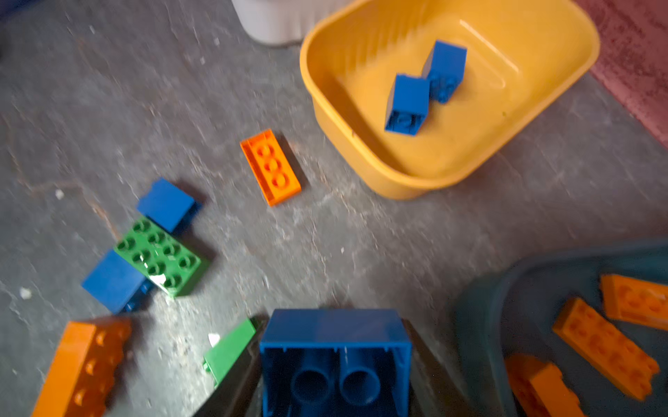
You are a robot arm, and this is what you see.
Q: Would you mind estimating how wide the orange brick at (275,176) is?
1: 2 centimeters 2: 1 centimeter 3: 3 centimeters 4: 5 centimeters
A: 3: 3 centimeters
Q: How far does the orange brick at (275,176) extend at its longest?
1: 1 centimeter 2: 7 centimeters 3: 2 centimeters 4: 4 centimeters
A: 2: 7 centimeters
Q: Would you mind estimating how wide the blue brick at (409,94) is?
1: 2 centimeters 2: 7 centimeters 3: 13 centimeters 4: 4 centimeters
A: 4: 4 centimeters
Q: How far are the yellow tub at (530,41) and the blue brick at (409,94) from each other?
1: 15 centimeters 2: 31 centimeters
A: 1: 15 centimeters
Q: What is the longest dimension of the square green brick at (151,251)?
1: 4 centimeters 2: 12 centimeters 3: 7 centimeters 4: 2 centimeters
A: 3: 7 centimeters
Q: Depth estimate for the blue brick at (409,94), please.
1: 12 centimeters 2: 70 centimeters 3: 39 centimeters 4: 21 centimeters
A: 4: 21 centimeters
